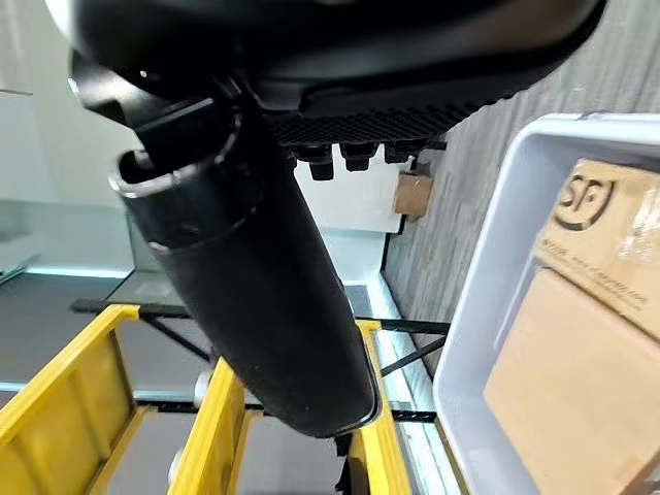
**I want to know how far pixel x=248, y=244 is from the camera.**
The range from the camera to pixel x=248, y=244 is 6.1 centimeters.

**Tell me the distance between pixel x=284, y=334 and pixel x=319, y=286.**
Straight-line distance, pixel x=284, y=334 to pixel x=319, y=286: 1.4 centimeters.

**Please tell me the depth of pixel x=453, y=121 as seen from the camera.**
The range from the camera to pixel x=453, y=121 is 6.6 centimeters.

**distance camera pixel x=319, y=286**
In this image, the depth of pixel x=319, y=286 is roughly 7.3 centimeters.

